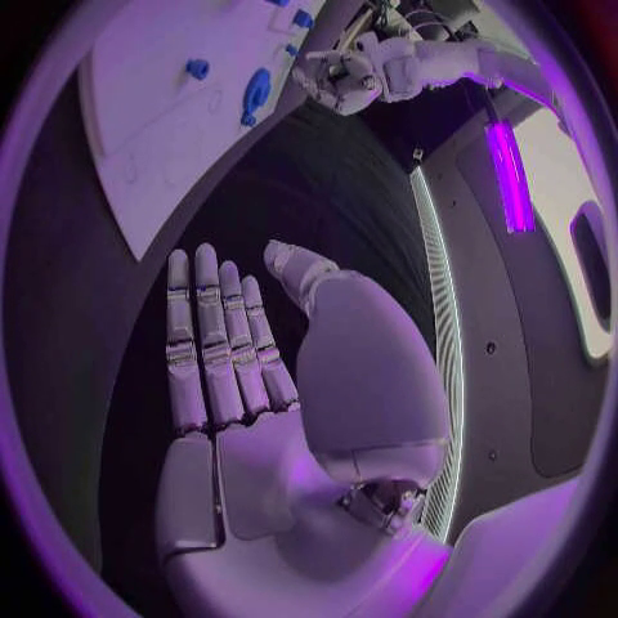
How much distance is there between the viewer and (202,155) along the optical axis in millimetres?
166

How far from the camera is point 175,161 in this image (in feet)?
0.407

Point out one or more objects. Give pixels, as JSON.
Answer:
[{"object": "empty palm", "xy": [246, 386]}]

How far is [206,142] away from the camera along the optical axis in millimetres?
156
